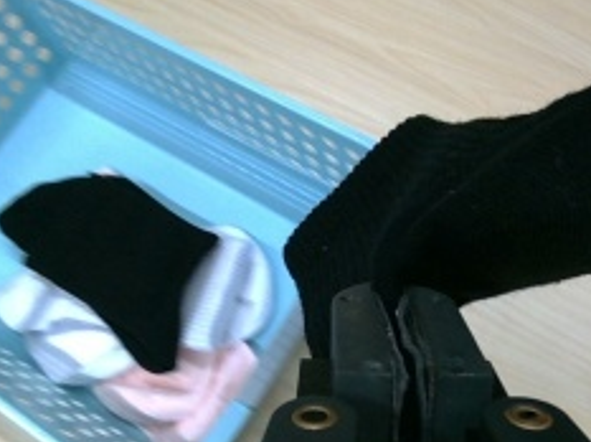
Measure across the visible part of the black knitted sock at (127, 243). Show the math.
Physical span ≈ 7.1 cm
Opposite edges: (80, 297), (160, 206)
Span in the image = √((160 - 80)² + (297 - 206)²) = 121 px
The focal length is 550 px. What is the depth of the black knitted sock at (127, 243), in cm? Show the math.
Distance from the camera = focal length × physical span / span in the image = 550 × 7.1 / 121 = 32.3 cm
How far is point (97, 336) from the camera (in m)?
0.333
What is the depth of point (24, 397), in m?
0.285
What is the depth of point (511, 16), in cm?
39.1
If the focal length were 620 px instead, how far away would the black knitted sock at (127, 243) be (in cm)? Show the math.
Distance from the camera = focal length × physical span / span in the image = 620 × 7.1 / 121 = 36.4 cm
